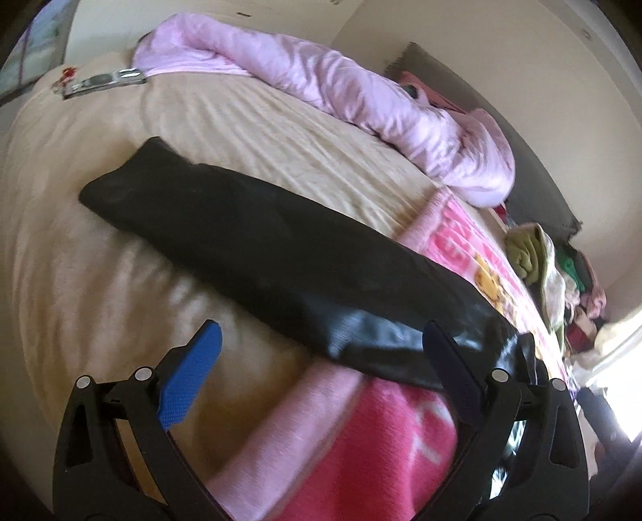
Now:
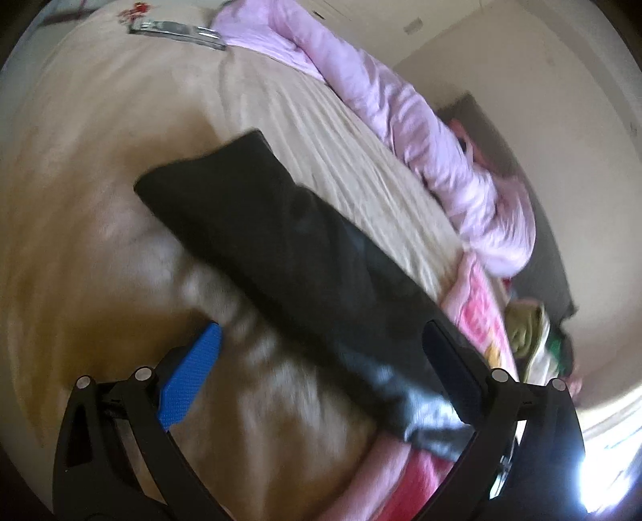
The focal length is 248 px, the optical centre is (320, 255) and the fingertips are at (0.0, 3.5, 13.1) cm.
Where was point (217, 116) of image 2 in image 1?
[140, 137]
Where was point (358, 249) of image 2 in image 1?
[267, 199]
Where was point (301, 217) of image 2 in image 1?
[195, 187]
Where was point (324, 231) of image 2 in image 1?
[217, 192]
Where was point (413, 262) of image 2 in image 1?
[353, 204]
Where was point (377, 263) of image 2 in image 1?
[293, 207]
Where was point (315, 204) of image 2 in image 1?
[210, 174]
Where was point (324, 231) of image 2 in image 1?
[218, 192]
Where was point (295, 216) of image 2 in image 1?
[189, 187]
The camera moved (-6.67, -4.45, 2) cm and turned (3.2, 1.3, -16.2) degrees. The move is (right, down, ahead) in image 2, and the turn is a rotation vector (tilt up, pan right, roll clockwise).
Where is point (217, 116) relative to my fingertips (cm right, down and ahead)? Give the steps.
In image 1: (140, 137)
Lens distortion: too large to triangulate
Depth: about 17.2 cm
Right of the camera: about -8.7 cm
Down from the camera: about -11.8 cm
Offset = (right, down, depth) - fingertips = (-8.7, -11.8, 17.2) - (0.0, 3.5, 13.1) = (-8.7, -15.3, 4.1) cm
Between the fingers? no
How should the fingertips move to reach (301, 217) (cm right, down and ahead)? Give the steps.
In image 1: (195, 187)
Lens distortion: too large to triangulate
Depth: about 14.5 cm
Right of the camera = (x - centre x) * depth / focal length = (301 - 320) * 14.5 / 248 = -1.1 cm
Down from the camera = (y - centre y) * depth / focal length = (217 - 255) * 14.5 / 248 = -2.2 cm
Offset = (right, down, depth) - fingertips = (-1.1, -2.2, 14.5) - (0.0, 3.5, 13.1) = (-1.1, -5.7, 1.4) cm
Between the fingers? no
